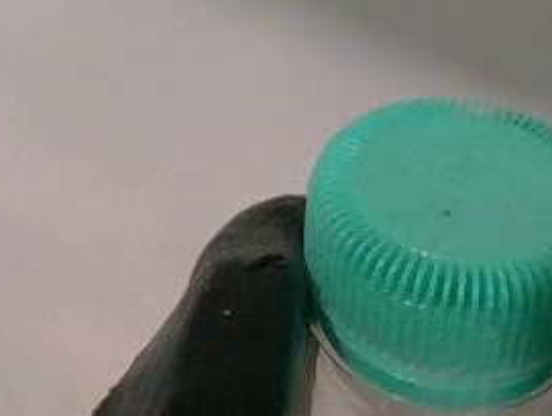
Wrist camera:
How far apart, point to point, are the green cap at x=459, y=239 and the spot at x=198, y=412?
Somewhere around 1 inch.

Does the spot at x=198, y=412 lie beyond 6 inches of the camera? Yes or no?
no

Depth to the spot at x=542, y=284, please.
3 inches.

